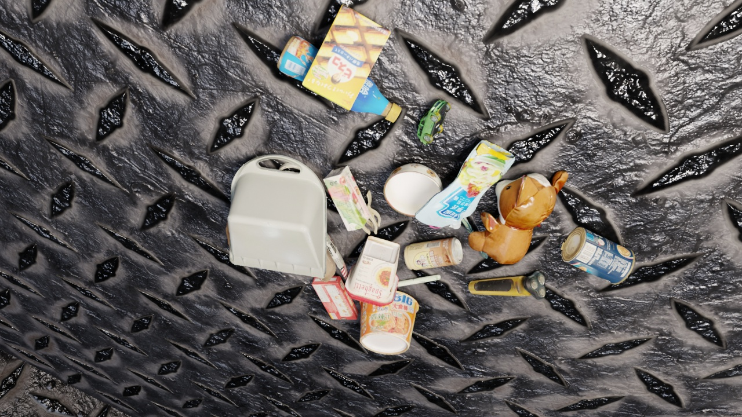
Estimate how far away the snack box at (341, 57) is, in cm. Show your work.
Edge pixels: (366, 16), (323, 97)
Actual size ≈ 14.5 cm
Size in the image = √((366 − 323)² + (97 − 16)²) = 92 px
Focal length ≈ 530 px
Distance = focal length × actual size / size in the image = 530 × 14.5 / 92 = 83.5 cm
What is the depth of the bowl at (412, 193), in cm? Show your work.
Edge pixels: (390, 206), (431, 168)
Actual size ≈ 10.7 cm
Size in the image = √((431 − 390)² + (206 − 168)²) = 56 px
Distance = focal length × actual size / size in the image = 530 × 10.7 / 56 = 101.3 cm
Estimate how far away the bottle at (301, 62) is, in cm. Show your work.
Edge pixels: (283, 49), (400, 115)
Actual size ≈ 22.7 cm
Size in the image = √((400 − 283)² + (115 − 49)²) = 134 px
Distance = focal length × actual size / size in the image = 530 × 22.7 / 134 = 89.8 cm
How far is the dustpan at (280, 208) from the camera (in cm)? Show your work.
Edge pixels: (280, 155), (280, 272)
Actual size ≈ 25.1 cm
Size in the image = 272 − 155 = 117 px
Distance = focal length × actual size / size in the image = 530 × 25.1 / 117 = 113.7 cm
